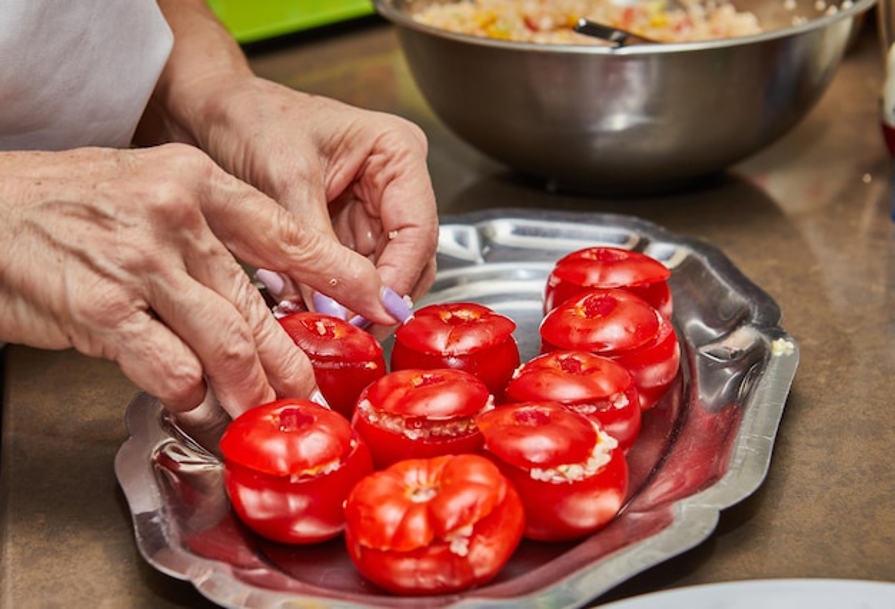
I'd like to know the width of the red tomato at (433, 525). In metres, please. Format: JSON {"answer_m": 0.063}
